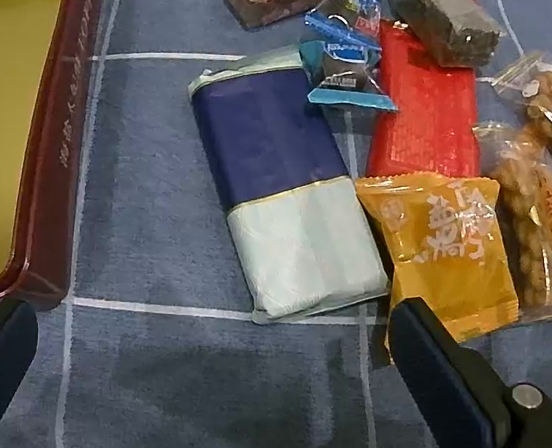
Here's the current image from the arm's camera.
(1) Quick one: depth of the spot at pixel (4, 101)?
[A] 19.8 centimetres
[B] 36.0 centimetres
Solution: A
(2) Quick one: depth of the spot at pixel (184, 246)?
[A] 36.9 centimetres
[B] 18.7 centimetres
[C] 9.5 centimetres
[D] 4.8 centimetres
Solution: B
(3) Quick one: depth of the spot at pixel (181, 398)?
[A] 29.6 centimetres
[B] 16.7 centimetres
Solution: B
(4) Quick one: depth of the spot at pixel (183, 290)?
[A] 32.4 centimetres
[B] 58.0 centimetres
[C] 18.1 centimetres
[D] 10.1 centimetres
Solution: C
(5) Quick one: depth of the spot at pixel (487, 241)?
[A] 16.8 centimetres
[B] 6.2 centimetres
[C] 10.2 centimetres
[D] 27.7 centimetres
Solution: A
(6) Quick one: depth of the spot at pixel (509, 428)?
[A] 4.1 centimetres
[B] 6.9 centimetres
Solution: B
